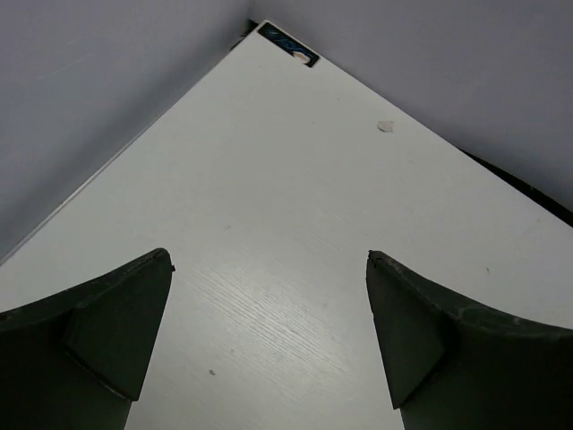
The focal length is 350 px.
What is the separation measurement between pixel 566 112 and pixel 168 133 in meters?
0.556

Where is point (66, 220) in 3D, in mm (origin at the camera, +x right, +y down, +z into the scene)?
(-247, 3, 404)

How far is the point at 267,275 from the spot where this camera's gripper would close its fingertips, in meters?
0.289

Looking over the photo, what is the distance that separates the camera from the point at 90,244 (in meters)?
0.400

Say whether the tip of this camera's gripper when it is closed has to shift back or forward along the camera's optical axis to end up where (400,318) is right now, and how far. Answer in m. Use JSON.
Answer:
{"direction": "back", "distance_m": 0.044}

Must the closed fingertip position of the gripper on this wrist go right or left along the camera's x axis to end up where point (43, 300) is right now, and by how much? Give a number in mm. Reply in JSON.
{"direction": "left", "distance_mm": 56}

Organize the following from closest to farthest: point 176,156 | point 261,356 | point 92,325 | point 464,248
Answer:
1. point 92,325
2. point 261,356
3. point 176,156
4. point 464,248

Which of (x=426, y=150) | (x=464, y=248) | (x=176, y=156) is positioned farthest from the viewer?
(x=426, y=150)

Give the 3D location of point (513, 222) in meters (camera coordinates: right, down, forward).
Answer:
(0.371, 0.007, 0.552)

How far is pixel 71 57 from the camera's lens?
1.117 feet

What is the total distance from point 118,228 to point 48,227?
0.075 m

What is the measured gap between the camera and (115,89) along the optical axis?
0.422 m

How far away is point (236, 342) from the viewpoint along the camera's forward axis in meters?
0.397

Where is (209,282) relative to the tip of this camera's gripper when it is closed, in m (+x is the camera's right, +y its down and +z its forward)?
(-0.077, 0.059, 0.265)

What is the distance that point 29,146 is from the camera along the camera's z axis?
359mm

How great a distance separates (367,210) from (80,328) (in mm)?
452

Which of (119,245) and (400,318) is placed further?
(119,245)

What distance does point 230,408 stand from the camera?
0.371 meters

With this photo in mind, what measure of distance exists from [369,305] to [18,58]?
17.50 inches

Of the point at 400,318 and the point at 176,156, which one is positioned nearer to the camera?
the point at 400,318

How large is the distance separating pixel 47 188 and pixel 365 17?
490 mm

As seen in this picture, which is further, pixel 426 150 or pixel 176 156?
pixel 426 150

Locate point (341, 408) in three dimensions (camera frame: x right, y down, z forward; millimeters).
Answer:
(70, 215, 396)

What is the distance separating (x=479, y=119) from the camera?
55.9 cm

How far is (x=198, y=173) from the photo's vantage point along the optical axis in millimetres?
463

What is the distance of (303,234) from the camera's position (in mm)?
465

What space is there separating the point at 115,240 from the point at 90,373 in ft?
1.152
